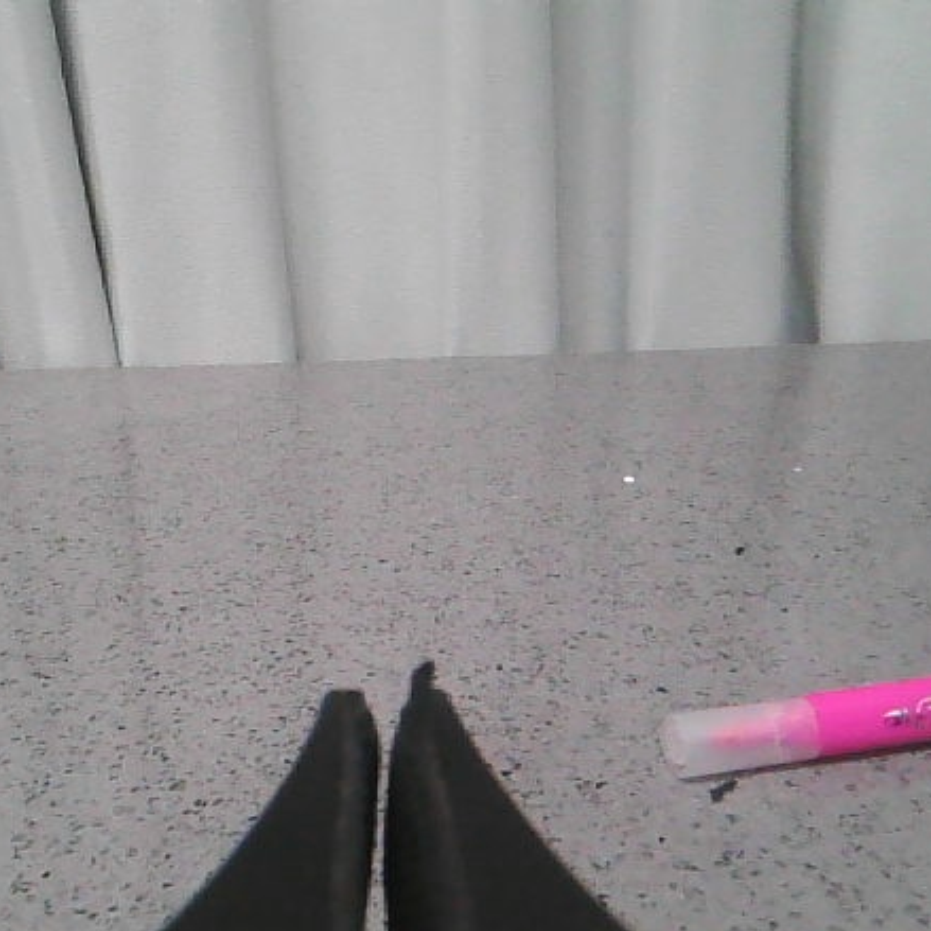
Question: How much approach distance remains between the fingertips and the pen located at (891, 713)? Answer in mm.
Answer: 126

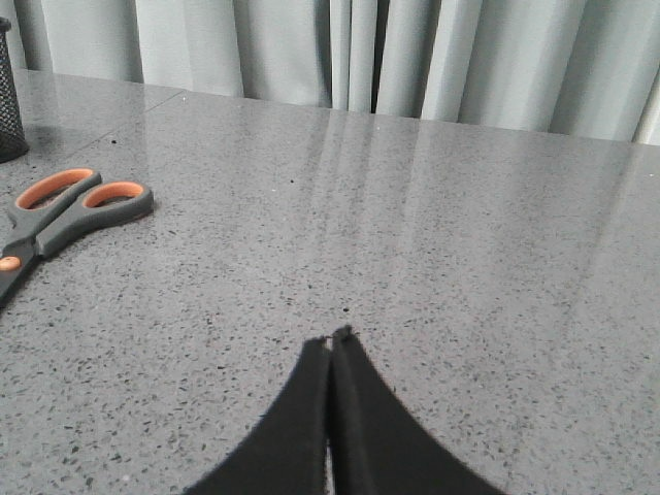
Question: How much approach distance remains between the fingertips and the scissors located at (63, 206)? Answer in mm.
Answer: 202

